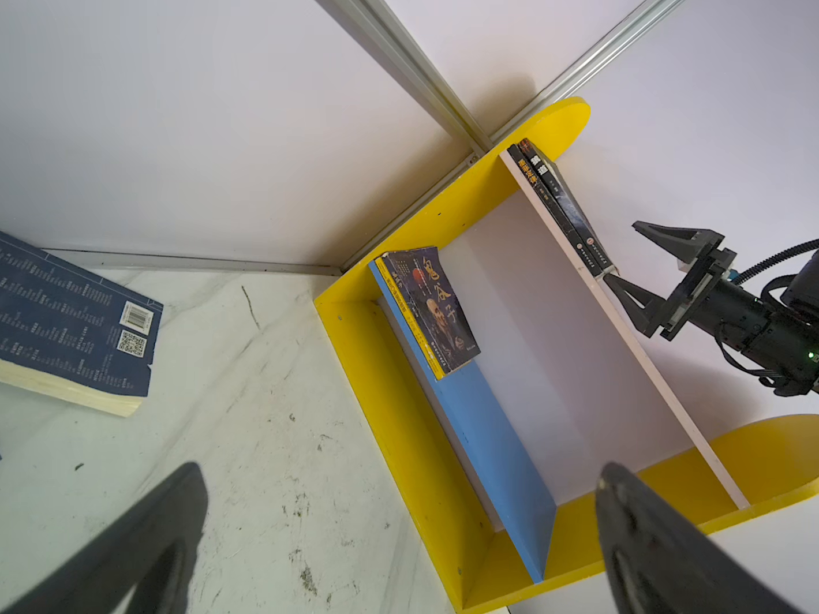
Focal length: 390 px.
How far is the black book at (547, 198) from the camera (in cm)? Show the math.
Physical size ≈ 20.9 cm
Opposite edges: (511, 145), (599, 275)
Size in pixels = √((599 - 511)² + (275 - 145)²) = 157 px
Depth = focal length · physical size / size in pixels = 390 · 20.9 / 157 = 51.9 cm
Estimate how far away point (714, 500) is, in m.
0.474
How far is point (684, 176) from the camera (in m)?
0.632
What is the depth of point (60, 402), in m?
0.344
